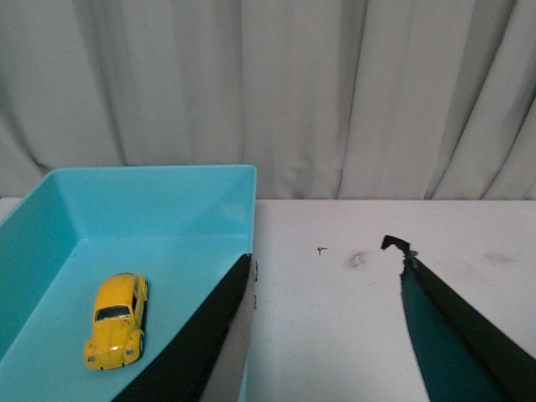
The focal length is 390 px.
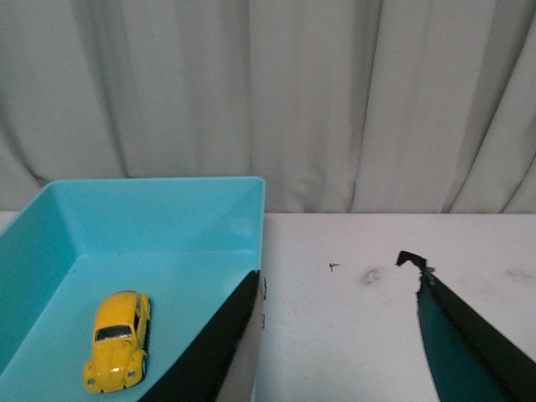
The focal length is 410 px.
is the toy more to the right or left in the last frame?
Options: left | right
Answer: left
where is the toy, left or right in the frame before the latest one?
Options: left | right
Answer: left
